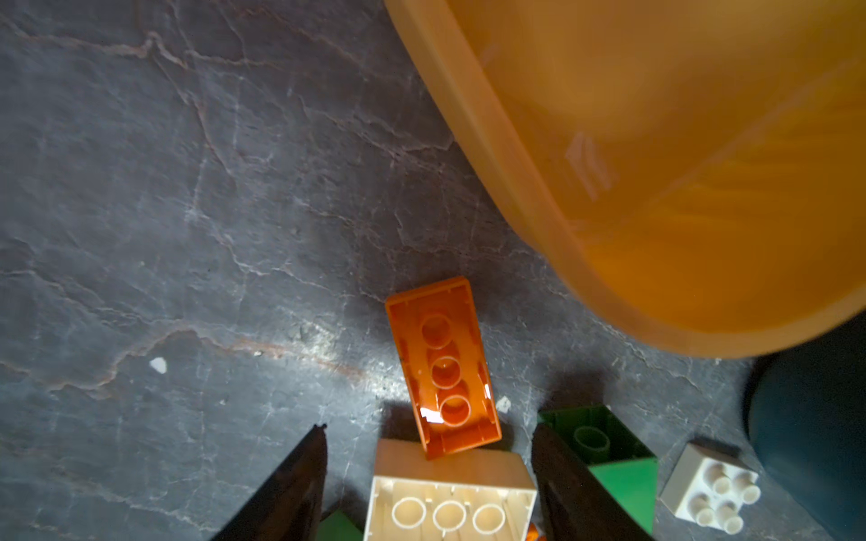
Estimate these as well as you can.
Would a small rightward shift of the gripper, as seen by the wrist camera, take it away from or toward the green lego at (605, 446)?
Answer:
toward
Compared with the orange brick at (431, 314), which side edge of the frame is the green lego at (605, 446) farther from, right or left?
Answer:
left
